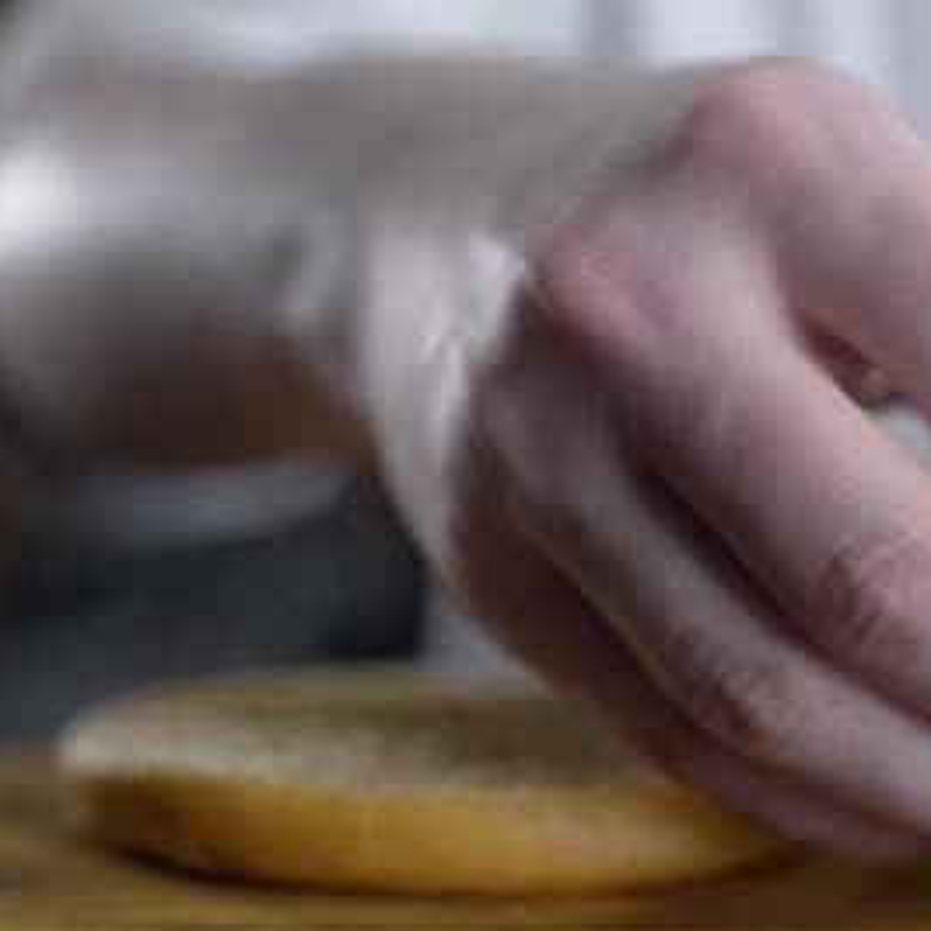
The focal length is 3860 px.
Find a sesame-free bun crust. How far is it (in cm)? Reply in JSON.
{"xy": [390, 789], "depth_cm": 55.1}
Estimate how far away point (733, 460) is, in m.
0.479
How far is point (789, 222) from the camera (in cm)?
48.4
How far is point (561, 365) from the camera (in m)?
0.497
